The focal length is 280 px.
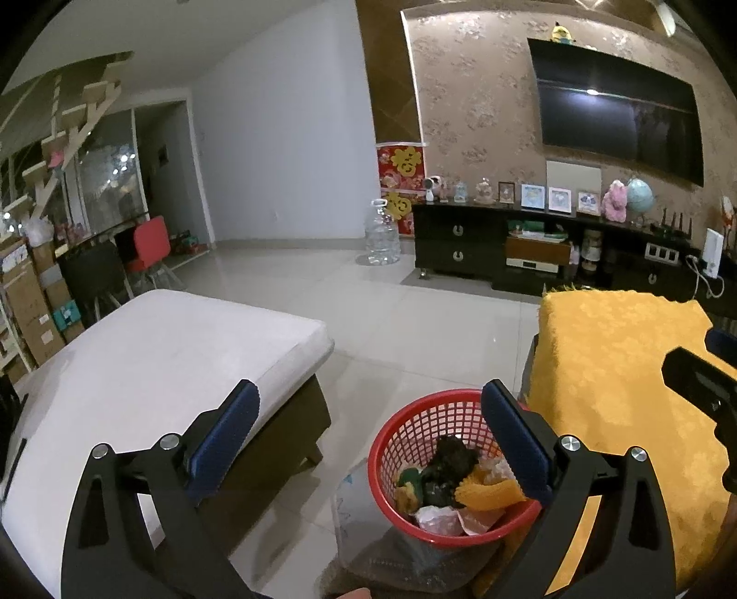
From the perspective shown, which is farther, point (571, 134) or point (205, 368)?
point (571, 134)

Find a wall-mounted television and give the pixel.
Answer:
[617, 120]

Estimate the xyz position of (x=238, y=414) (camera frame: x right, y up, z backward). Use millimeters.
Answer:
(-46, -38, -89)

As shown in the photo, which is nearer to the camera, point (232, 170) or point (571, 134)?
point (571, 134)

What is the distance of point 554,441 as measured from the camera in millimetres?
66

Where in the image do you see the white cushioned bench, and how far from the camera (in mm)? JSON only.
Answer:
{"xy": [152, 359], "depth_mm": 432}

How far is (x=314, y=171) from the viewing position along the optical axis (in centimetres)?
212.8

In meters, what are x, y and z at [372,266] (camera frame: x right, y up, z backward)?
(0.023, 0.272, -1.894)

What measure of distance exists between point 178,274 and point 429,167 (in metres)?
2.65

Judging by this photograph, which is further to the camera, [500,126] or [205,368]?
[500,126]

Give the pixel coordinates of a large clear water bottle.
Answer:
[383,235]

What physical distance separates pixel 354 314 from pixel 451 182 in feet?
2.94

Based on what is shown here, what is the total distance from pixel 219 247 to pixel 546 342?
11.761 ft

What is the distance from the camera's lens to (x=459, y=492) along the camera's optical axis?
0.26 metres

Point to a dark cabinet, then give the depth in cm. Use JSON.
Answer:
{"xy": [480, 244], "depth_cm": 136.3}

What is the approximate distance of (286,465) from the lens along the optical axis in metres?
0.50

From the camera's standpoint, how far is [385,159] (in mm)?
1772

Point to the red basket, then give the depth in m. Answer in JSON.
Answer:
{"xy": [417, 414], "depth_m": 0.347}

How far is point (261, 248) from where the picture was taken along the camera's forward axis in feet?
9.02

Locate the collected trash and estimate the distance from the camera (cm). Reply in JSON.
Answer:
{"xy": [448, 483], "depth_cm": 29.3}

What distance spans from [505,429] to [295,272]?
2019 millimetres

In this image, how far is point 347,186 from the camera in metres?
2.06

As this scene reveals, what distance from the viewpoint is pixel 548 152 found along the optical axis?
4.156 ft
